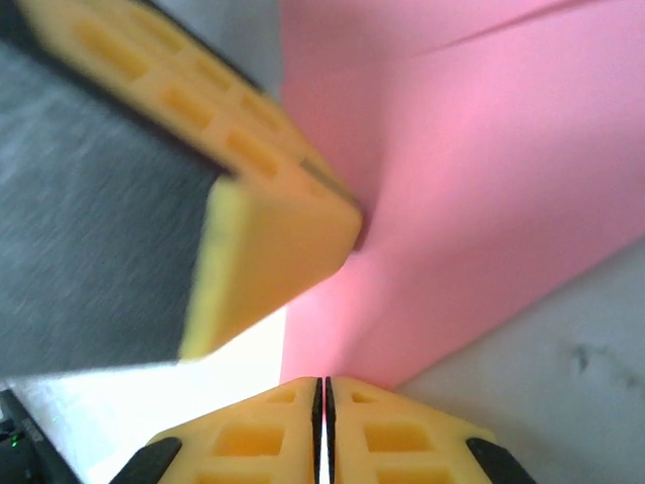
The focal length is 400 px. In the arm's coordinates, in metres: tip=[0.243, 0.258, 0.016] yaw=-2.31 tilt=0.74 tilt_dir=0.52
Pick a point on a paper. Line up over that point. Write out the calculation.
Paper: at (484, 183)
Spot straight below the gripper: (348, 379)
Offset right in the image ≈ 0.029 m
Offset up in the image ≈ 0.050 m
Image right, in the arm's axes = (cos(yaw), sin(yaw)) = (cos(-2.31), sin(-2.31)) = (-0.674, -0.739)
Image up, in the arm's axes = (-sin(yaw), cos(yaw)) = (0.739, -0.674)
Move = offset right × image right + offset up × image up = 0.029 × (-0.674, -0.739) + 0.050 × (0.739, -0.674) = (0.017, -0.055) m
Goal = tip + move = (0.243, 0.258) + (0.017, -0.055) = (0.260, 0.203) m
Length of the move = √(0.017² + (-0.055)²) = 0.058 m
Already lined up (within 0.02 m)? 0.058 ≥ 0.02, so no
